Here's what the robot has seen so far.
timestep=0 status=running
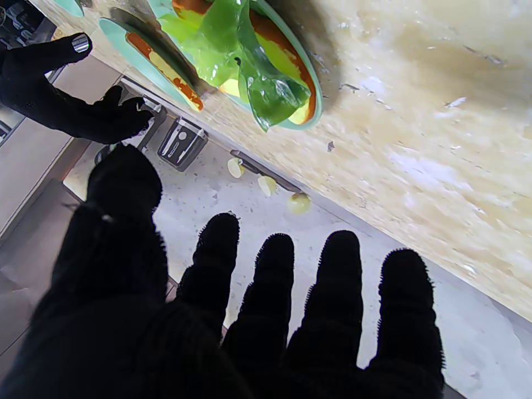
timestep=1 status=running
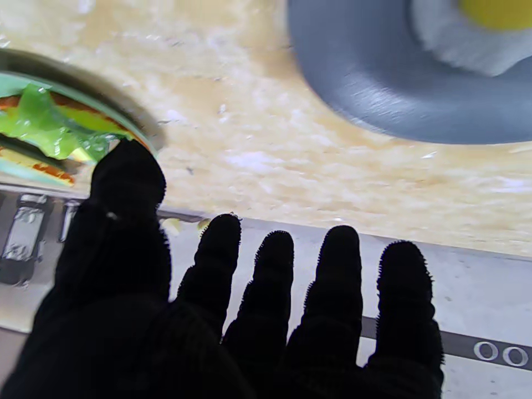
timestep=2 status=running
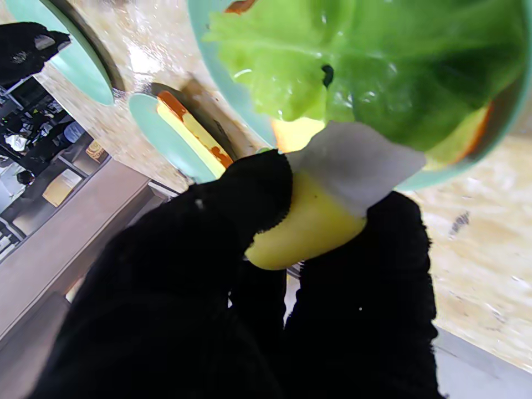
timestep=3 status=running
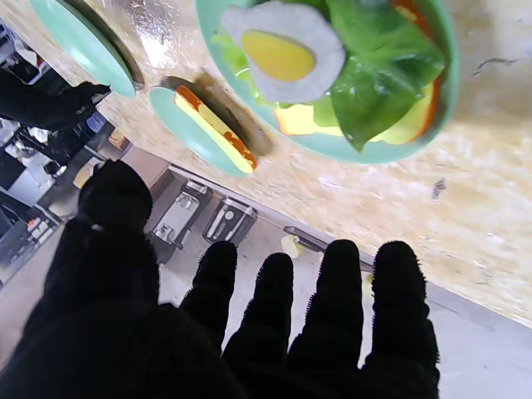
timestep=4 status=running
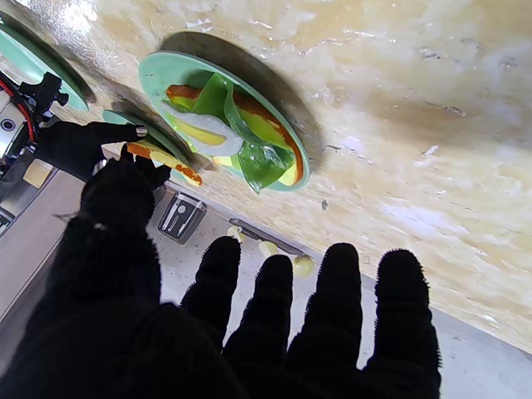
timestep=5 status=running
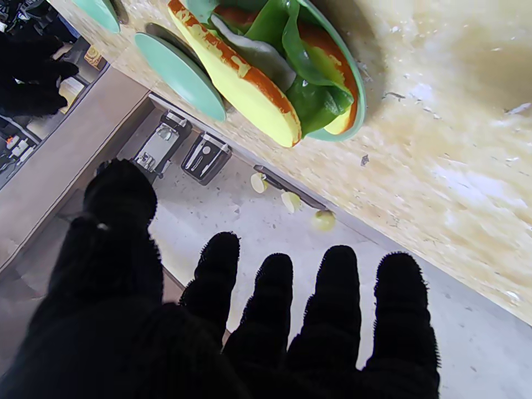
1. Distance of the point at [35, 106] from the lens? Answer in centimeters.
around 28.1 centimeters
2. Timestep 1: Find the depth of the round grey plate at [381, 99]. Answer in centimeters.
around 18.0 centimeters
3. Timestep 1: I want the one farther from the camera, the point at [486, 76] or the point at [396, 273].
the point at [486, 76]
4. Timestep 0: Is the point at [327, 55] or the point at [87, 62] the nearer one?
the point at [327, 55]
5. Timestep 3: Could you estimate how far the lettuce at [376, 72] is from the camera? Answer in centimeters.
around 16.6 centimeters
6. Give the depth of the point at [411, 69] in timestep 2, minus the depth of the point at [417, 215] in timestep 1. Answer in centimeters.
-28.3 centimeters
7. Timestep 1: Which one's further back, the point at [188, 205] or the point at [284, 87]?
the point at [188, 205]
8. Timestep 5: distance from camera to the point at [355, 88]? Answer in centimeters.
around 21.4 centimeters
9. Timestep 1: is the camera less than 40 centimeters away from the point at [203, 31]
yes
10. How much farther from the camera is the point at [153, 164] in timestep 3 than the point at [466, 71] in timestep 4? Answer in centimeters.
68.4 centimeters
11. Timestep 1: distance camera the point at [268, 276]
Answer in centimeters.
around 13.3 centimeters
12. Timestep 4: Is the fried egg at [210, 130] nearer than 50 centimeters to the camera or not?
yes
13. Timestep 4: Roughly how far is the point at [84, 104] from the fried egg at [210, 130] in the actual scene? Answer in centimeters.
around 34.2 centimeters
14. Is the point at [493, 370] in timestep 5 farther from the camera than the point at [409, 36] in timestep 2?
yes
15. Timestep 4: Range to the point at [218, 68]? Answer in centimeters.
around 20.0 centimeters
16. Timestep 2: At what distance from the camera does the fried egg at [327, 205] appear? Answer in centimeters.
around 8.7 centimeters
